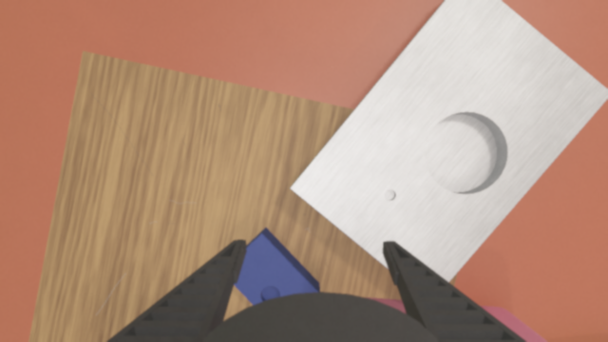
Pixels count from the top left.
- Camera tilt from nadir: 3 degrees
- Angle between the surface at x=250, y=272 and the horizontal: 0 degrees
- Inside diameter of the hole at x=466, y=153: 5 cm
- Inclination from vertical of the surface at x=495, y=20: 90 degrees
